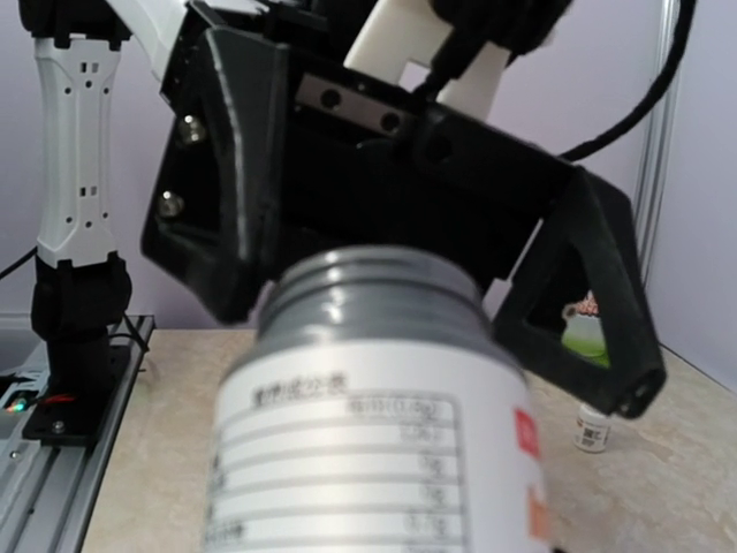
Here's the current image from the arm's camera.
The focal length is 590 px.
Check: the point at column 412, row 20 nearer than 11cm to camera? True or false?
False
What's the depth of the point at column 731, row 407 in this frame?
It's about 62.0cm away.
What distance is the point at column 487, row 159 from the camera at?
The depth is 17.2cm.
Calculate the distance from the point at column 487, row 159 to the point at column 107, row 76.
~40.1cm
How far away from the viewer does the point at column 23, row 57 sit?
65.0cm from the camera.
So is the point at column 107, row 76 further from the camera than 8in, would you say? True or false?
True
